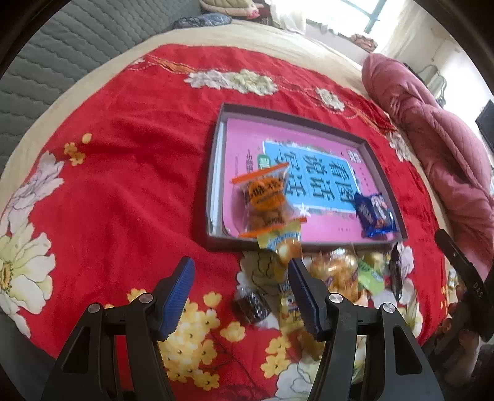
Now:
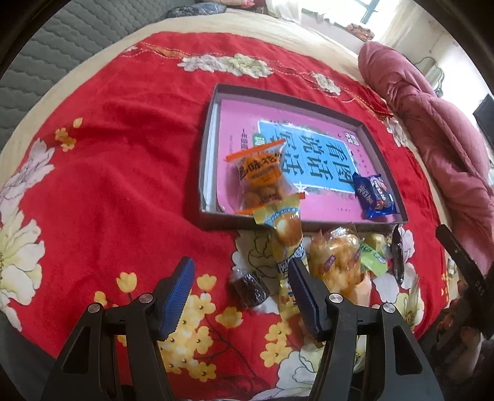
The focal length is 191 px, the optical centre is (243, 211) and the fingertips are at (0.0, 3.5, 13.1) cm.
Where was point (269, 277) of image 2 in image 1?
[271, 295]
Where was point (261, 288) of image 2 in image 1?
[263, 305]
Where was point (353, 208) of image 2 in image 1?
[353, 227]
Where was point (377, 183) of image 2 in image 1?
[378, 202]
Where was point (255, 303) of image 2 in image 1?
[257, 319]
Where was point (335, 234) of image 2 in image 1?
[335, 255]
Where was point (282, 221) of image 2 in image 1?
[283, 246]
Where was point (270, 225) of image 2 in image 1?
[272, 250]
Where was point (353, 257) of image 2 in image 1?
[351, 277]
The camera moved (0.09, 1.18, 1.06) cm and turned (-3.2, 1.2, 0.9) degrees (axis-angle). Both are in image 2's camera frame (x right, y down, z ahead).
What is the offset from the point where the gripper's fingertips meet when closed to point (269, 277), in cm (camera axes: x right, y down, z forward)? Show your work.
Same point in image 1: (271, 295)
Lens distortion: small
Without the rotation = (271, 295) rotated by (3.2, -1.2, -0.9) degrees = (268, 282)
Shift in y = 282 - 277 = 5 px, too small to triangulate
Estimated depth ~ 17.7 cm
Right of the camera ~ 2.6 cm
Down from the camera ~ 6.4 cm
Offset = (right, down, depth) - fingertips = (2.6, 6.4, 17.7) - (0.0, 3.5, 13.1) = (2.6, 2.9, 4.6) cm
Between the fingers? no
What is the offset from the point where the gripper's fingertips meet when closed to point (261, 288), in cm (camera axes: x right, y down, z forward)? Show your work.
Same point in image 1: (263, 305)
Lens distortion: small
Without the rotation = (263, 305) rotated by (3.2, -1.2, -0.9) degrees = (260, 292)
Shift in y = 292 - 288 = 4 px, too small to triangulate
Estimated depth ~ 15.0 cm
Right of the camera ~ 1.5 cm
Down from the camera ~ 6.5 cm
Offset = (right, down, depth) - fingertips = (1.5, 6.5, 15.0) - (0.0, 3.5, 13.1) = (1.5, 3.0, 1.9) cm
Between the fingers? no
